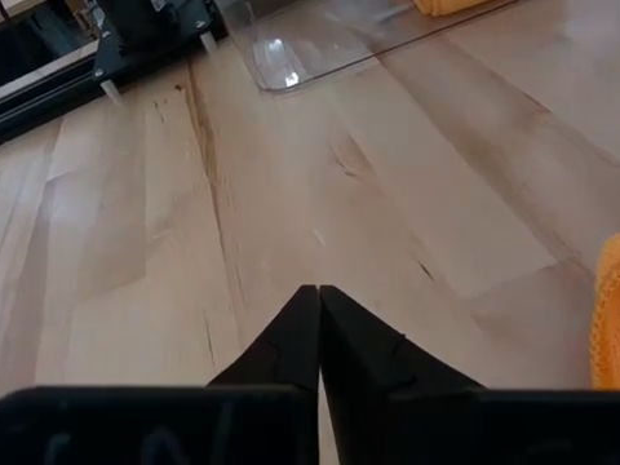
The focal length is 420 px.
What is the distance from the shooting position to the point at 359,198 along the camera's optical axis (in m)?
0.220

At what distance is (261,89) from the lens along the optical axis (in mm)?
324

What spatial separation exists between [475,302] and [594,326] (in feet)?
0.144

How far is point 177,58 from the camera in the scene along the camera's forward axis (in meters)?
0.405

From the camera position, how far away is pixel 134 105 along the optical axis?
374 millimetres

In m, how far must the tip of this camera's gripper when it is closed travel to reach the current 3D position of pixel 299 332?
0.034

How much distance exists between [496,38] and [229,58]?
0.723 feet

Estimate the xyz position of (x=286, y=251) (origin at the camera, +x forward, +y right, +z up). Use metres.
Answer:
(0.211, -0.012, -0.009)

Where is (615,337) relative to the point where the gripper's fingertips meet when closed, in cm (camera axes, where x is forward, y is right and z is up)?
(1.4, 8.4, -1.0)

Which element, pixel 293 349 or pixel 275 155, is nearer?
pixel 293 349

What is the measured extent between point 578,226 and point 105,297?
232 millimetres

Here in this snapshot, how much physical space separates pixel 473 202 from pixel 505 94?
0.082 m

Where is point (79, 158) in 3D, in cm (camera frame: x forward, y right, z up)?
(34.2, -19.5, 6.3)

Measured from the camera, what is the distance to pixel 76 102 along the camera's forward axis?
1.341 feet

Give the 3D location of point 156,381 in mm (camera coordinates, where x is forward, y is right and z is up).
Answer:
(182, -69, -67)

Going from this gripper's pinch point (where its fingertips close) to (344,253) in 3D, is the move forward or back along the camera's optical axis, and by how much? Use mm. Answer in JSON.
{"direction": "forward", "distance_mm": 90}

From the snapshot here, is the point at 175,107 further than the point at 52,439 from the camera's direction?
Yes

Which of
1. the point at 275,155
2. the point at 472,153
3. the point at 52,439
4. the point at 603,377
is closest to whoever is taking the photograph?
the point at 52,439

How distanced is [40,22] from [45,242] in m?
1.682

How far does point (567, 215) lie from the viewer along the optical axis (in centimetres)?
18.0

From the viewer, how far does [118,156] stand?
0.324 m

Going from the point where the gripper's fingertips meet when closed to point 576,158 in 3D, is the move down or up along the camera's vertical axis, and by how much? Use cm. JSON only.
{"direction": "up", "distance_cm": 5.4}

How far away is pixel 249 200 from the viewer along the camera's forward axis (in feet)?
0.798

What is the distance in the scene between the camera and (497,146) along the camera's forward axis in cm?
21.6

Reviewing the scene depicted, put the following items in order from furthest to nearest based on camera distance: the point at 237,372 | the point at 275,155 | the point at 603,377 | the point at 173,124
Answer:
the point at 173,124
the point at 275,155
the point at 603,377
the point at 237,372

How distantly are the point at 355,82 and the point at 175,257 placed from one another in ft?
0.562

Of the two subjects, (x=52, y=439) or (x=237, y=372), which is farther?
(x=237, y=372)
